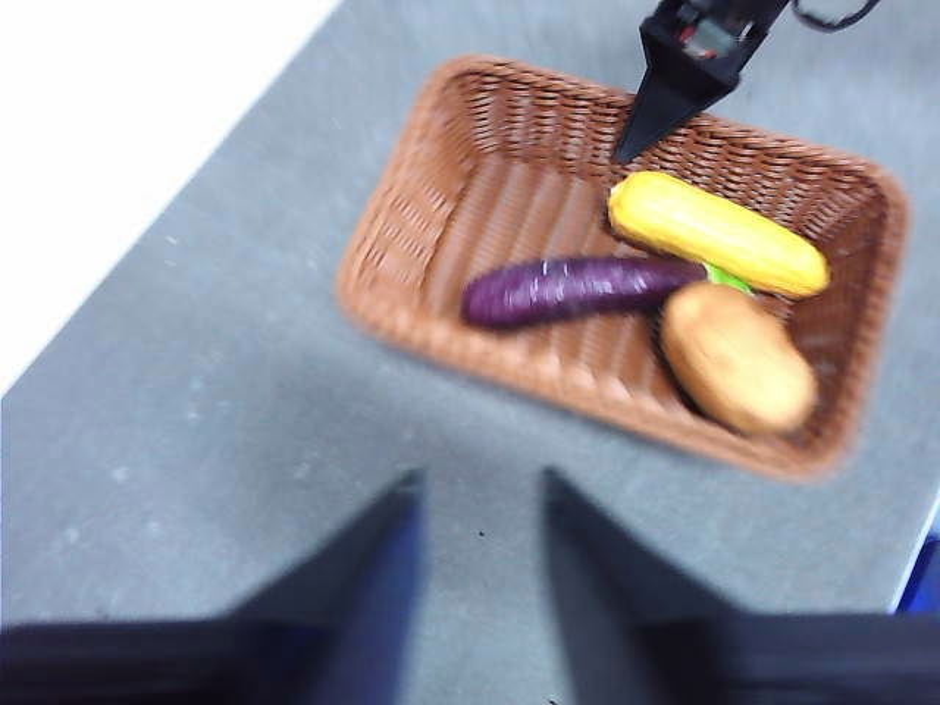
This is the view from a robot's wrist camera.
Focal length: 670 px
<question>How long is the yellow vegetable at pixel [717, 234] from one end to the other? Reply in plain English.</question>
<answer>From one end to the other, the yellow vegetable at pixel [717, 234] is roughly 15.6 cm.</answer>
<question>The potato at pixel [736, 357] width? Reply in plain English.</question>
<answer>The potato at pixel [736, 357] measures 7.0 cm across.</answer>
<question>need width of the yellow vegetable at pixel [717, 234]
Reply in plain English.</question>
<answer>To grasp the yellow vegetable at pixel [717, 234], the gripper must open about 4.6 cm.</answer>
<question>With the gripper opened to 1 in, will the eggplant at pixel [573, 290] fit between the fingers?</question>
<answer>no</answer>
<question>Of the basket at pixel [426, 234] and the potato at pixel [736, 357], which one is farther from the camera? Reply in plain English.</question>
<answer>When the potato at pixel [736, 357] and the basket at pixel [426, 234] are compared by camera distance, the farther is the basket.</answer>
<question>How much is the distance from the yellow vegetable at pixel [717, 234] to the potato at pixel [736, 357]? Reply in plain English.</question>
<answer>The distance of the yellow vegetable at pixel [717, 234] from the potato at pixel [736, 357] is about 9.4 cm.</answer>
